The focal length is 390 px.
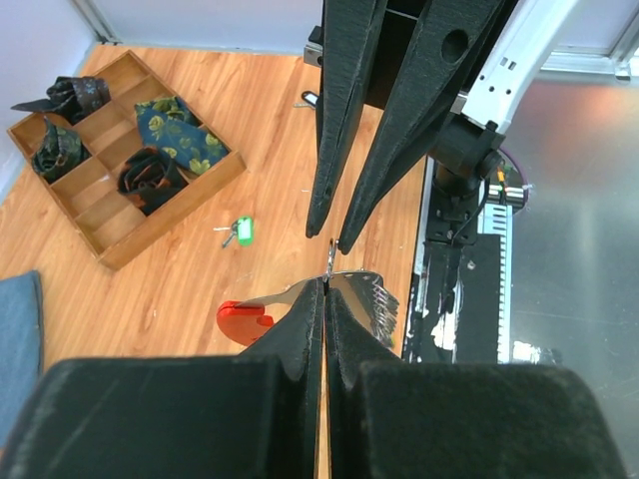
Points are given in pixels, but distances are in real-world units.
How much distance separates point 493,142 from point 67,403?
1.609ft

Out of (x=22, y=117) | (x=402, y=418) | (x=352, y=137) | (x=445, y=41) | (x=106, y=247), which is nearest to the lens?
(x=402, y=418)

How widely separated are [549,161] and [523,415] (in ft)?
2.199

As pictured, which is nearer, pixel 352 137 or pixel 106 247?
pixel 352 137

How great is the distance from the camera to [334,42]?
0.130 metres

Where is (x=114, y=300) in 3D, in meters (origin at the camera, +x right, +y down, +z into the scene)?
(-0.314, 0.086, 0.575)

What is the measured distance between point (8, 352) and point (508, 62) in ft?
2.437

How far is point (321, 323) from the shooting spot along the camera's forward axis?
102mm

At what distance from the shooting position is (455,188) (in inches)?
21.72

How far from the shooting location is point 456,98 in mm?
160

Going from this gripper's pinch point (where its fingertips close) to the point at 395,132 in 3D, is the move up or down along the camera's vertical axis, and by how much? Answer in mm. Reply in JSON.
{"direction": "up", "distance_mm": 57}

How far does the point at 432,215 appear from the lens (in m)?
0.575

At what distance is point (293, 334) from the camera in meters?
0.093

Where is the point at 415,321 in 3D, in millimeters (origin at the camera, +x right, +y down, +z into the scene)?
(120, 105, 520)

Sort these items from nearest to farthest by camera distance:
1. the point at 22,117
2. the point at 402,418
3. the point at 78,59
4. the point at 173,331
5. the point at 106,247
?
the point at 402,418 → the point at 173,331 → the point at 106,247 → the point at 22,117 → the point at 78,59

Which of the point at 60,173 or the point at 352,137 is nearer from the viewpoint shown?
the point at 352,137

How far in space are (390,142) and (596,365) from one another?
1.626 ft

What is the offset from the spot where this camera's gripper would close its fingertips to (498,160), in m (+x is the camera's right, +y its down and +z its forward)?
(0.209, -0.118, 0.318)

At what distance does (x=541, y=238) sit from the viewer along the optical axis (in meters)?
0.549

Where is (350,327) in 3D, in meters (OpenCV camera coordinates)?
(0.006, 0.021, 0.098)

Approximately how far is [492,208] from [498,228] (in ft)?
0.109

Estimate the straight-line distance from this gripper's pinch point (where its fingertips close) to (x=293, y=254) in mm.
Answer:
429

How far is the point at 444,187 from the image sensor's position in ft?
1.846

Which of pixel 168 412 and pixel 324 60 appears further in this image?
pixel 324 60

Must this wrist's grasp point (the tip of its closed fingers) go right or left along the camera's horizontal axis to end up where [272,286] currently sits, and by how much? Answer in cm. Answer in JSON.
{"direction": "left", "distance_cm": 7.6}

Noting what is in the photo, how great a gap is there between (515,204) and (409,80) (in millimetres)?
511

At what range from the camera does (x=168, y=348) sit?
1.767 ft
